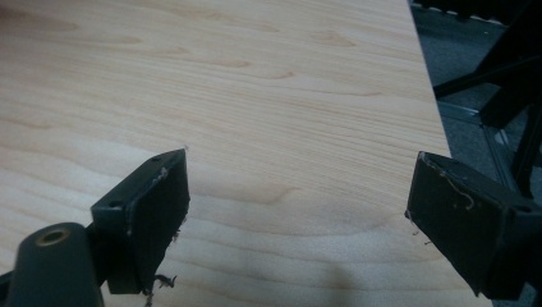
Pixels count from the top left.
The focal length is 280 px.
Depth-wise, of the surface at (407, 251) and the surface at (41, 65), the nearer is the surface at (407, 251).
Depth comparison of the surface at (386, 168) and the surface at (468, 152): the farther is the surface at (468, 152).
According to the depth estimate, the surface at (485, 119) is 46 in from the camera.
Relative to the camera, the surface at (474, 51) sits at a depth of 66 in.
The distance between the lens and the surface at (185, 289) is 4 in.
